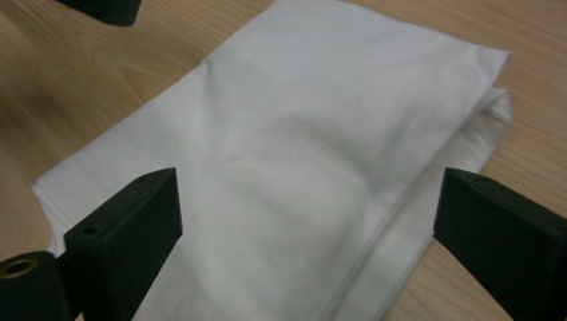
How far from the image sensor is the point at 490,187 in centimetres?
7.4

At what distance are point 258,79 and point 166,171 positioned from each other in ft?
0.357

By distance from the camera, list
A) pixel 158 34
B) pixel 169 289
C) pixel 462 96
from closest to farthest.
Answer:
pixel 169 289, pixel 462 96, pixel 158 34

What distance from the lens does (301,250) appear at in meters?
0.133

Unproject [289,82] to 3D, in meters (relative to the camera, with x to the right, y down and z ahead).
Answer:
(0.004, -0.046, 0.173)

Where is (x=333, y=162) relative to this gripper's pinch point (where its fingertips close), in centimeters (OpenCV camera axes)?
(1.8, -0.5, 3.9)

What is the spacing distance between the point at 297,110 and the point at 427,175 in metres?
0.081

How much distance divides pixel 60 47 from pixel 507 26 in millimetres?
348

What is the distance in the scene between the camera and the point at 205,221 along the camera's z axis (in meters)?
0.142

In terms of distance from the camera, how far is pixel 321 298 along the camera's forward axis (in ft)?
0.424

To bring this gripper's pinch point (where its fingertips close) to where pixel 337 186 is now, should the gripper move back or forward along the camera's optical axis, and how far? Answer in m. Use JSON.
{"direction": "forward", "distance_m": 0.035}

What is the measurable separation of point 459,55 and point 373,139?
6.7 centimetres

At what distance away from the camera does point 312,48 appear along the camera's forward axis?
0.593ft

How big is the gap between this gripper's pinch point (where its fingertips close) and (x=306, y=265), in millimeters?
45

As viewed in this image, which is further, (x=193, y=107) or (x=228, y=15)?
(x=228, y=15)

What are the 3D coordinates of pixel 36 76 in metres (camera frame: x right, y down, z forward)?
(-0.184, -0.062, 0.216)

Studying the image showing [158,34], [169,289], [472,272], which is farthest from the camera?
[158,34]

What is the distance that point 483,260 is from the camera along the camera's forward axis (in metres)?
0.074

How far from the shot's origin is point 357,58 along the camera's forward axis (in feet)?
0.550

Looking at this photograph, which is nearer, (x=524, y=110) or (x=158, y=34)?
(x=524, y=110)

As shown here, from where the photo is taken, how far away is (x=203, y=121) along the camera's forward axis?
176mm

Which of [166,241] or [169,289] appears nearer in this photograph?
[166,241]

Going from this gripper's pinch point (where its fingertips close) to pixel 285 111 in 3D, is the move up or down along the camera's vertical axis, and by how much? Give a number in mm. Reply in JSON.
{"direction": "up", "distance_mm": 34}

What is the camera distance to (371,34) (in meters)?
0.172

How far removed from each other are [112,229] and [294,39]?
164 mm

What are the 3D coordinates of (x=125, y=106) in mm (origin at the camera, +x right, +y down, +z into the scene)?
(-108, -37, 198)

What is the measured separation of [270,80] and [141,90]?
97 millimetres
